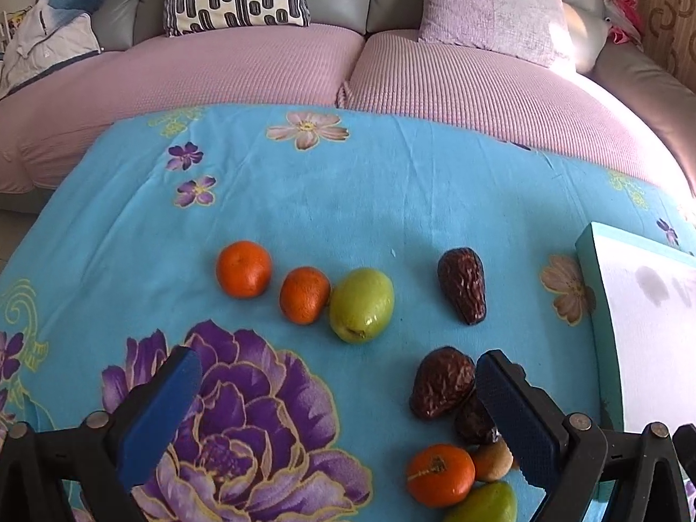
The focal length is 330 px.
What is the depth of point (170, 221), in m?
0.26
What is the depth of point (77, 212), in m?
0.26
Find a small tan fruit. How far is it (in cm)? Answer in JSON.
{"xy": [491, 461], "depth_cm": 13.7}
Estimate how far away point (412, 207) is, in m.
0.28
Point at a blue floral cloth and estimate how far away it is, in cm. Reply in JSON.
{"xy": [330, 196], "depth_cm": 28.2}
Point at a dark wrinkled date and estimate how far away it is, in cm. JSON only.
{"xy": [462, 285], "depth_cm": 20.9}
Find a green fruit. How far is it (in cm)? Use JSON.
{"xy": [362, 312], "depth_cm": 18.8}
